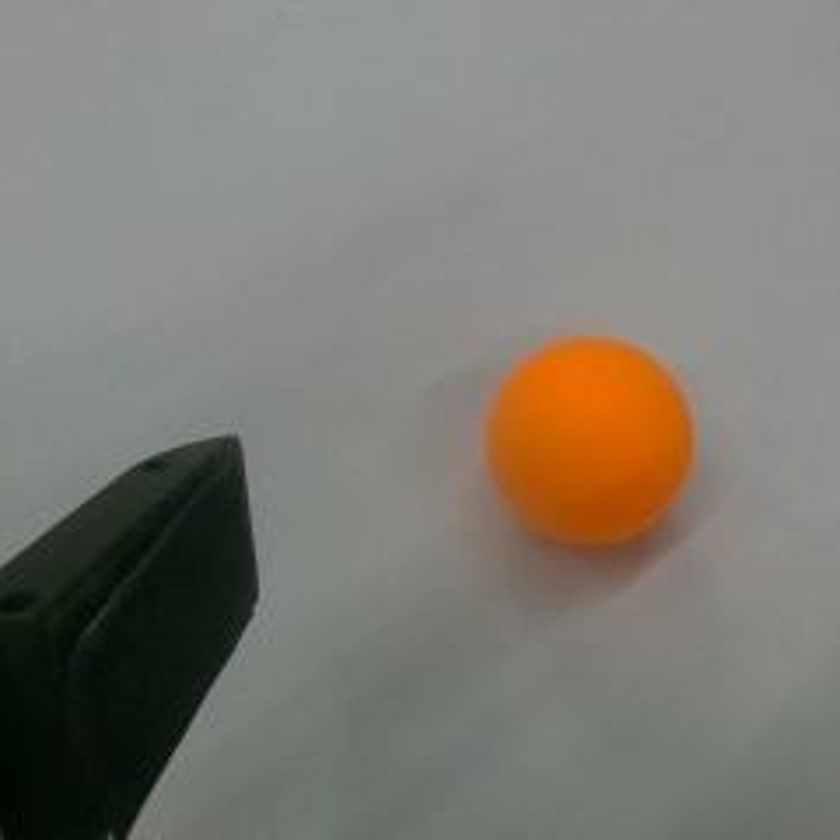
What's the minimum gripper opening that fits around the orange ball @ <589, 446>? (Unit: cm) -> It's about 3.7 cm across.
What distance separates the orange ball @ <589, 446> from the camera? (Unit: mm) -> The orange ball @ <589, 446> sits about 133 mm away.
